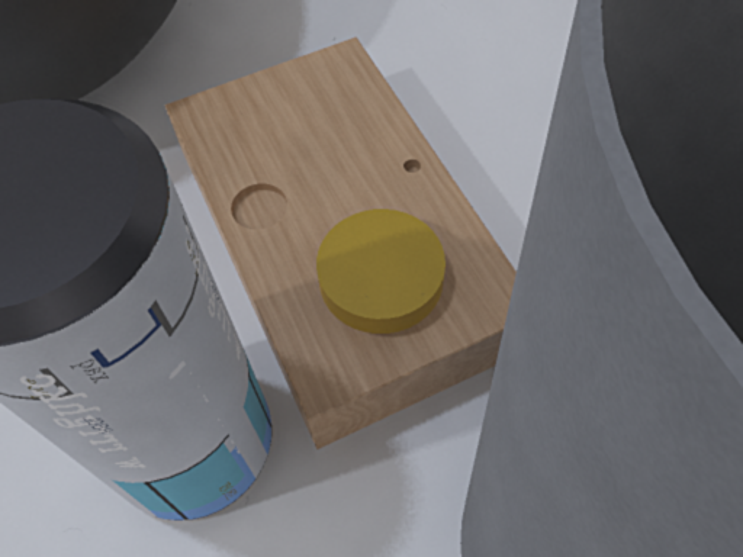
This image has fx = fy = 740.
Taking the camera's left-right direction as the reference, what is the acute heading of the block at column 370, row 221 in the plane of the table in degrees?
64°
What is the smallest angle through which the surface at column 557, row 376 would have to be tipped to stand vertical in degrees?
1°
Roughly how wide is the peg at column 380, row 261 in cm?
4.0 centimeters
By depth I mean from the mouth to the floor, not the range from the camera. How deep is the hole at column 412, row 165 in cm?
0.4 centimeters
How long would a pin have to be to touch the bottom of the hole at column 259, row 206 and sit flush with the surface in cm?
0.4 centimeters
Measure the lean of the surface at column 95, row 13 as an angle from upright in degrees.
10°
